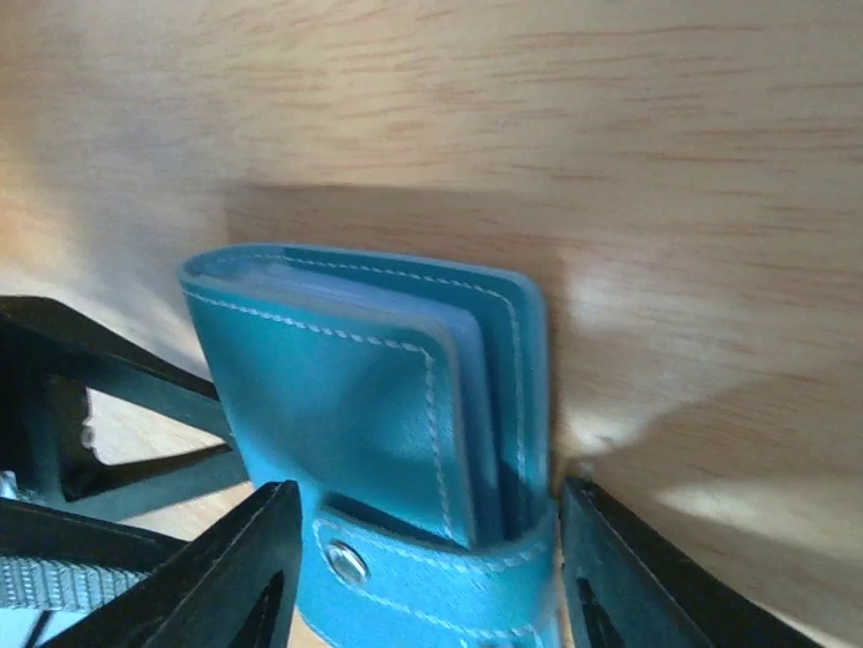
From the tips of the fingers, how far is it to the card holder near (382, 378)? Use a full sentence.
Distance from the claw tips to the card holder near (382, 378) is estimated at 31 millimetres.

